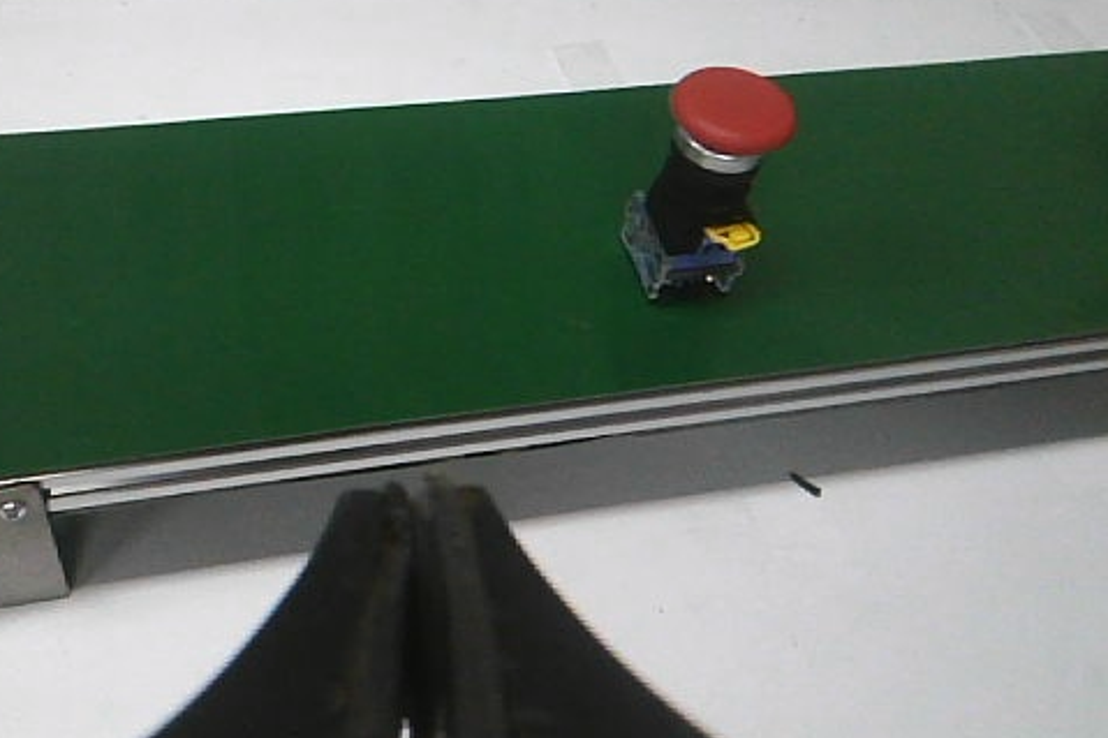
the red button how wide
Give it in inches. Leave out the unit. 1.4
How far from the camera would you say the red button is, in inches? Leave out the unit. 13.6
